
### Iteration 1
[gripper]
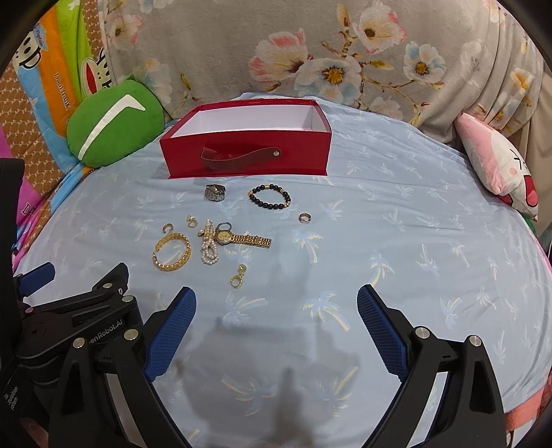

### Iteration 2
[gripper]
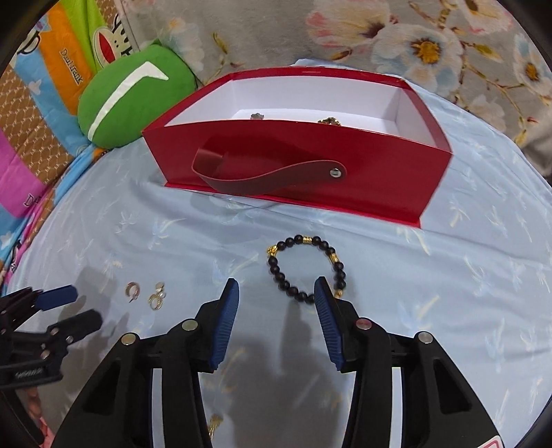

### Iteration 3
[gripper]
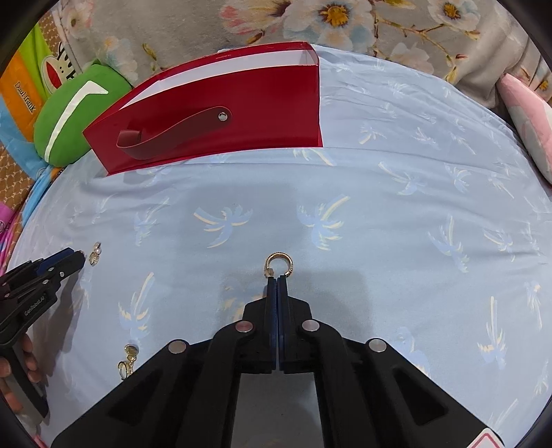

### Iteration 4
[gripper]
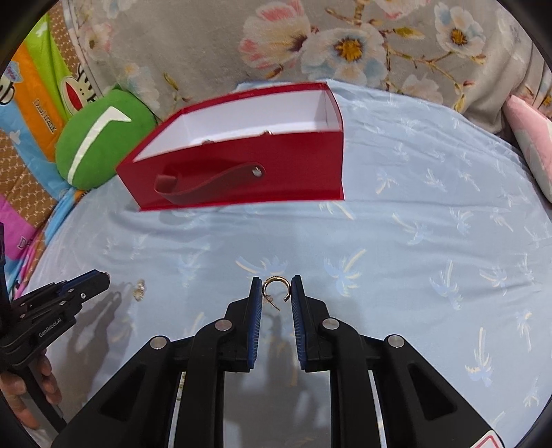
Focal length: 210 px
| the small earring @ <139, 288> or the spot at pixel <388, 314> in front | The spot at pixel <388, 314> |
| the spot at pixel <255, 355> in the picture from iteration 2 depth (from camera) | 13.5 centimeters |
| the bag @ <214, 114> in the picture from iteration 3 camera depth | 18.3 centimeters |
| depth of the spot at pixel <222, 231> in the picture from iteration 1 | 29.0 centimeters |
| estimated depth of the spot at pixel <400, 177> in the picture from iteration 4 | 26.6 centimeters |
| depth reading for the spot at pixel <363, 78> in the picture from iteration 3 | 32.2 centimeters |
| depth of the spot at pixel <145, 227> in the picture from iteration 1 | 30.4 centimeters |
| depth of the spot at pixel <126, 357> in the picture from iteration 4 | 15.0 centimeters |
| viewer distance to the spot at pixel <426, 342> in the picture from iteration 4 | 12.6 centimeters |
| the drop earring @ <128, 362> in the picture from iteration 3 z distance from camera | 10.1 centimeters |
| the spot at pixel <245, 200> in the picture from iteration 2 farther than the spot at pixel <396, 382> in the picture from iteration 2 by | 12.0 centimeters |
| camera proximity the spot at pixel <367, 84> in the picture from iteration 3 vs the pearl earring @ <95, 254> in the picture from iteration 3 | The pearl earring @ <95, 254> in the picture from iteration 3 |
